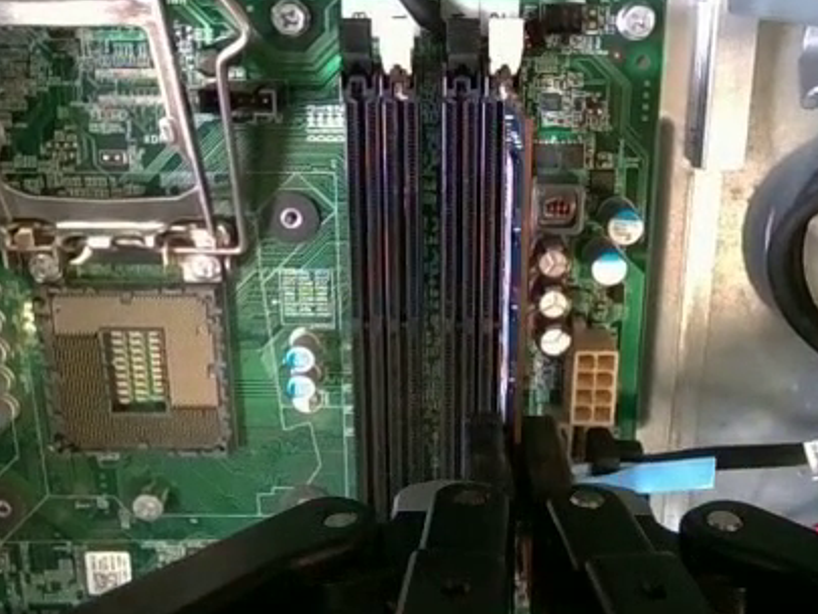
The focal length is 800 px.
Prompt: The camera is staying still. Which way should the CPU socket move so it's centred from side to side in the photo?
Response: Right.

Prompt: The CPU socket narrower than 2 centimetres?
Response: No.

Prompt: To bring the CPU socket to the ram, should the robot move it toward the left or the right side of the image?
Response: Right.

